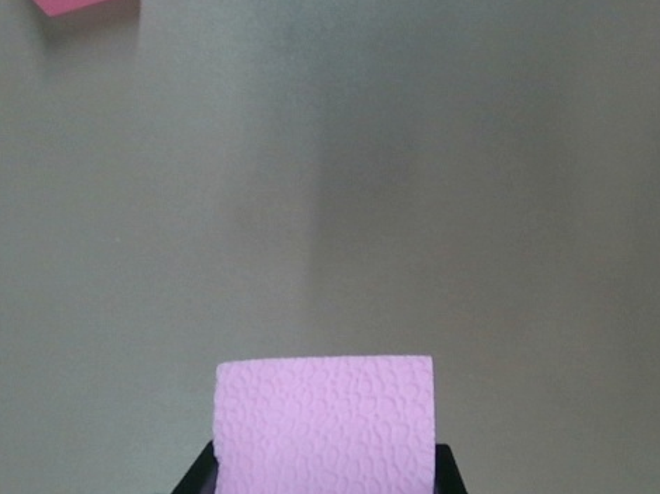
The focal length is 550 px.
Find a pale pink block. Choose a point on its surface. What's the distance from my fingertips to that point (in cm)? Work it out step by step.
Where the fingertips would meet: pixel (328, 487), depth: about 16.4 cm
Pale pink block: pixel (325, 442), depth: about 13.8 cm
Forward = object depth - fingertip depth = 13.8 - 16.4 = -2.6 cm
Right of the fingertips: about 0.1 cm
Down from the fingertips: about -2.1 cm
Distance = sqrt(forward^2 + right^2 + down^2) = sqrt((-2.6)^2 + 0.1^2 + (-2.1)^2) = 3.3 cm
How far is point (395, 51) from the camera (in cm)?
37.4
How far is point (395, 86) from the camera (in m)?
0.38
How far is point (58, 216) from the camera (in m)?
0.35
